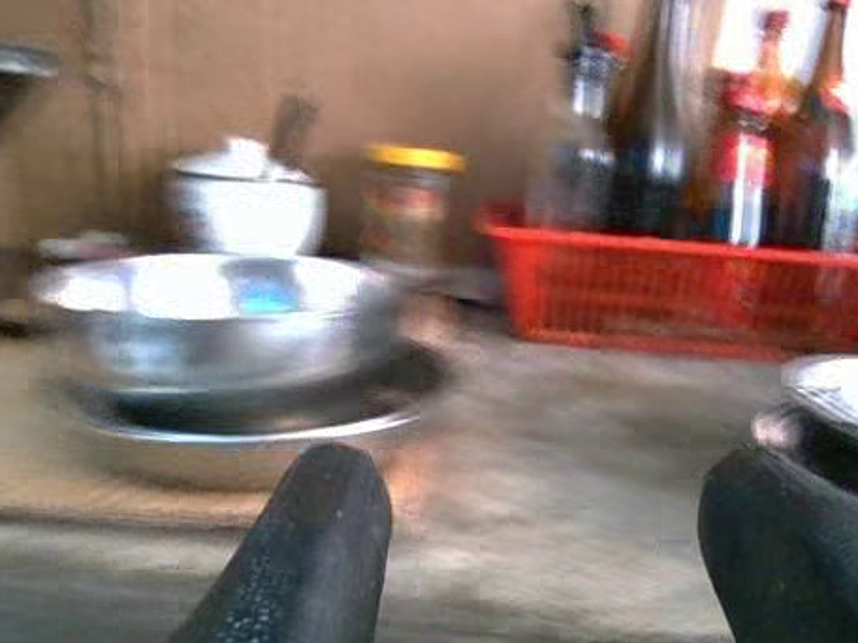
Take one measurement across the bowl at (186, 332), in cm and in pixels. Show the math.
Actual size ≈ 12.1 cm
Endpoints: (61, 332), (396, 332)
Size in the image = 396 - 61 = 335 px
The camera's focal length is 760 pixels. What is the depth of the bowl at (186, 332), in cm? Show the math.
Distance from the camera = focal length * actual size / size in the image = 760 * 12.1 / 335 = 27.5 cm
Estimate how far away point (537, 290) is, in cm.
53.7
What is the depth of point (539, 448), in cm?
36.6
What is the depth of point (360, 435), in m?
0.27
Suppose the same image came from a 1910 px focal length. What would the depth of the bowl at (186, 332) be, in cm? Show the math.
Distance from the camera = focal length * actual size / size in the image = 1910 * 12.1 / 335 = 69.0 cm
